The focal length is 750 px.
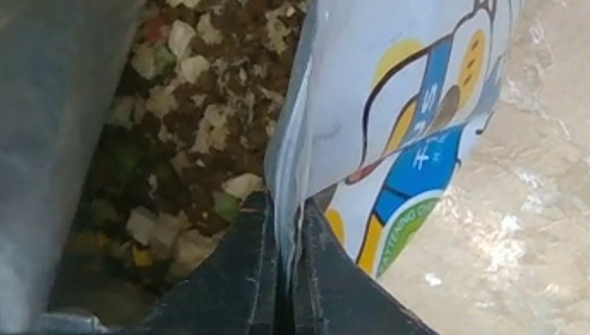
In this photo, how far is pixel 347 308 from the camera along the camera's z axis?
9.0cm

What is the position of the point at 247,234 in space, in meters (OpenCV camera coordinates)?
(-0.007, 0.010, 0.119)

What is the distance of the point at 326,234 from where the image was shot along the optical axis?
4.70 inches

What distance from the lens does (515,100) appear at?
1.264ft

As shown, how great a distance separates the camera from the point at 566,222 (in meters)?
0.397

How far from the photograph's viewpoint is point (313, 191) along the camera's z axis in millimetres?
145

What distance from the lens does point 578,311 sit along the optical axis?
40.8 cm

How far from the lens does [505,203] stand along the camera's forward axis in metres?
0.402

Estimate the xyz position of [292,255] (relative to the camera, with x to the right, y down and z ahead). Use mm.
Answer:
(0, 13, 112)

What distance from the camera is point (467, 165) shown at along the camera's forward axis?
15.72 inches

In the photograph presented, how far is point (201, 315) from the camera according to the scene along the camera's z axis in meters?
0.087
